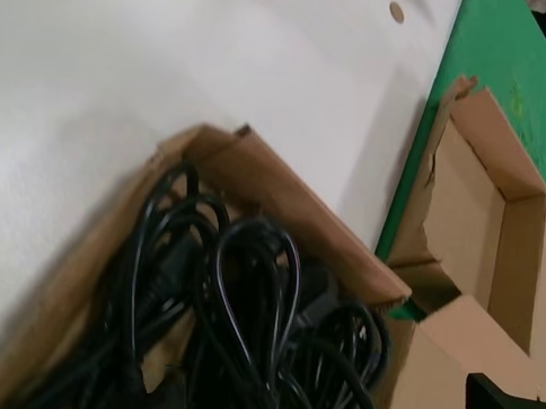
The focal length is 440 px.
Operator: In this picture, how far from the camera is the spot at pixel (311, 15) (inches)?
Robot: It's 15.7 in away.
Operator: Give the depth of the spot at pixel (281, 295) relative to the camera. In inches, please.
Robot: 9.1 in, roughly.
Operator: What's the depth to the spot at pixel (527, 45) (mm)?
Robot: About 766 mm from the camera.
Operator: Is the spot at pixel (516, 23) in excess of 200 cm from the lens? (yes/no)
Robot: no
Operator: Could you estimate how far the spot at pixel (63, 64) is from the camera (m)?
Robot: Estimated at 0.244 m.
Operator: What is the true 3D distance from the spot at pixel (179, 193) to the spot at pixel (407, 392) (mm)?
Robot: approx 206 mm
